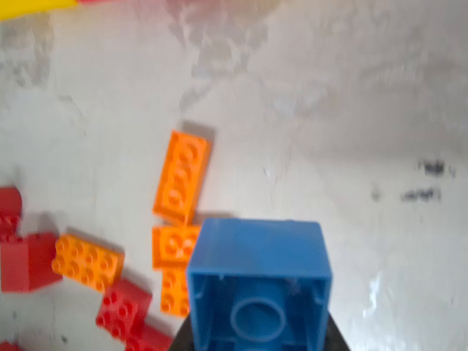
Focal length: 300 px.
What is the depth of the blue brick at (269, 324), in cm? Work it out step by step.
True size ≈ 3.1 cm
Edges: (192, 324), (326, 324)
Size in pixels = 326 − 192 = 134 px
Distance = focal length × true size / size in pixels = 300 × 3.1 / 134 = 6.9 cm
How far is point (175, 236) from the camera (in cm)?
23.5
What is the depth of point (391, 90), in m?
0.205
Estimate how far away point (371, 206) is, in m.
0.205
